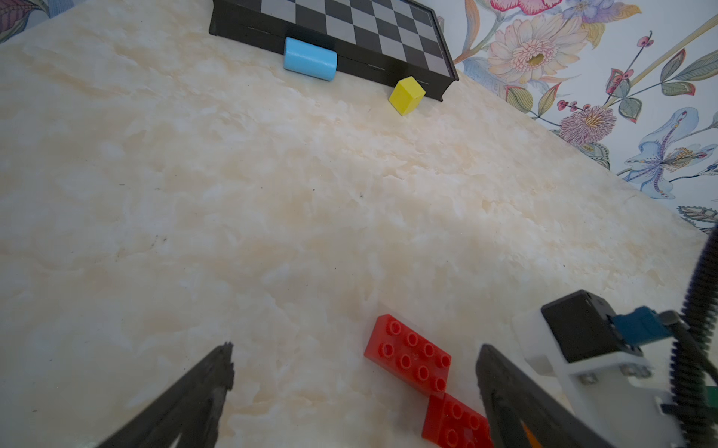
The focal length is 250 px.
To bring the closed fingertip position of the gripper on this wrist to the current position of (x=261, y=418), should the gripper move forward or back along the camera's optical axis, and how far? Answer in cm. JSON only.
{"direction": "forward", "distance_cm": 6.5}

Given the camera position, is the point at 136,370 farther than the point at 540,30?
No

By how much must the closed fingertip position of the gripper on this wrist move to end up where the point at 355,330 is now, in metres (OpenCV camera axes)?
(0.000, 0.035, 0.109)

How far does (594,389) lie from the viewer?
11.5cm

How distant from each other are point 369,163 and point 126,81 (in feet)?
0.76

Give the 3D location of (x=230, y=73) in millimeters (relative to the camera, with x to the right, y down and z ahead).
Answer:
(-131, -142, 262)

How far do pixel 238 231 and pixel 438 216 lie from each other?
0.685ft

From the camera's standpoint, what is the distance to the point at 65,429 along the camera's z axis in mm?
130

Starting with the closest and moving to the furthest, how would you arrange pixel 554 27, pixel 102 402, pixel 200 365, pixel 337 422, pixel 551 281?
1. pixel 200 365
2. pixel 102 402
3. pixel 337 422
4. pixel 551 281
5. pixel 554 27

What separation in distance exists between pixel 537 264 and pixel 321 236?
278mm

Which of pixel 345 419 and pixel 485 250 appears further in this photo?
pixel 485 250

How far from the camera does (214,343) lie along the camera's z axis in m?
0.17

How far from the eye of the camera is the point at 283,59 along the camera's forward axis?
29.1 cm

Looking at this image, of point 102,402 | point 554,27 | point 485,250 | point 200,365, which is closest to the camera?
point 200,365

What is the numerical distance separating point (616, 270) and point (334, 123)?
461mm

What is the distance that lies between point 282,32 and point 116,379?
0.32 metres

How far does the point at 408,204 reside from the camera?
0.28 m

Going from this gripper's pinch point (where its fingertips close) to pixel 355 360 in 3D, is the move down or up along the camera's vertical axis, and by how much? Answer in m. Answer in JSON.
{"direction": "down", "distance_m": 0.053}

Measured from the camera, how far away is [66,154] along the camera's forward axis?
179 mm

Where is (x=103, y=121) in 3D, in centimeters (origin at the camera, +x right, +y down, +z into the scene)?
(-19.8, -7.1, 19.7)

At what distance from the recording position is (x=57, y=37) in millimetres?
210

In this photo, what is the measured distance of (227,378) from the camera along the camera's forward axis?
0.307ft

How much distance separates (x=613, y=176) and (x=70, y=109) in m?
0.81

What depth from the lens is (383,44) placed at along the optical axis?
324 mm

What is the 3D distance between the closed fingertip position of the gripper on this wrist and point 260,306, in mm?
115

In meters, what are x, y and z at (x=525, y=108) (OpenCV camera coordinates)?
(0.341, -0.208, 0.504)

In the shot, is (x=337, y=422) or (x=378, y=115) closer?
(x=337, y=422)
